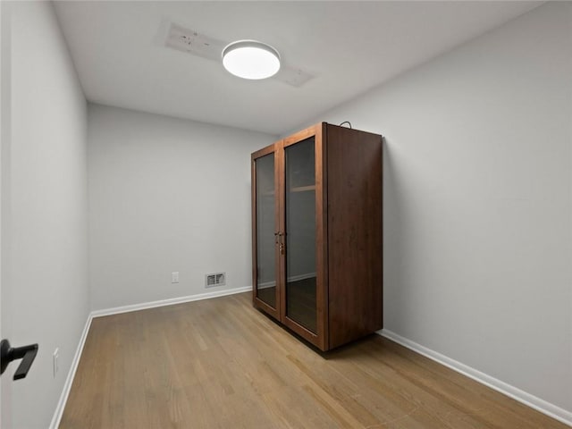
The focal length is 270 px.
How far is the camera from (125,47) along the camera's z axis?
2006mm

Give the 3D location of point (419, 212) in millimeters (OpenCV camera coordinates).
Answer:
(1121, -19, 2275)

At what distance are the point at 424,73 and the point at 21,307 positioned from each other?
114 inches

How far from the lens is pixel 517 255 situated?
1733 millimetres

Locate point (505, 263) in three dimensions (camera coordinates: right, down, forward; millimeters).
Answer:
(1444, 320, 1785)

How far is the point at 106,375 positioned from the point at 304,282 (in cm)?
164

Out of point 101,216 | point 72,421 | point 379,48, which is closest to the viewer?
point 72,421

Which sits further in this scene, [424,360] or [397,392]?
[424,360]

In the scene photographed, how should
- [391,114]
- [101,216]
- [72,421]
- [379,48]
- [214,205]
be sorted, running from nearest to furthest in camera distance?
[72,421], [379,48], [391,114], [101,216], [214,205]

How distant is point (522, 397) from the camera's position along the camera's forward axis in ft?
5.52

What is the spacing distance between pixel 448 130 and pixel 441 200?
0.54 meters

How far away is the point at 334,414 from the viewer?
158 cm

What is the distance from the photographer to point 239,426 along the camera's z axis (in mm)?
1500

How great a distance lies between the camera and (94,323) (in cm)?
287

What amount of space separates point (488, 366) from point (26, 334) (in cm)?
262

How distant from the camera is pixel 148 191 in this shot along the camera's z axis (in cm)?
332

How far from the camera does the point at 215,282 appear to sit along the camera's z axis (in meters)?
3.74

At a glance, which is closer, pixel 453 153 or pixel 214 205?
pixel 453 153

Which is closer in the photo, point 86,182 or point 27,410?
point 27,410

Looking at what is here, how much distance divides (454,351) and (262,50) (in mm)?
2609

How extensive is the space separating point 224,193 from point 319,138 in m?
2.03

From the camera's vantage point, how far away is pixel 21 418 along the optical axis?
3.43 feet

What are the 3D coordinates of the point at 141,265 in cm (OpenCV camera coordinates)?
(-174, 62, 327)
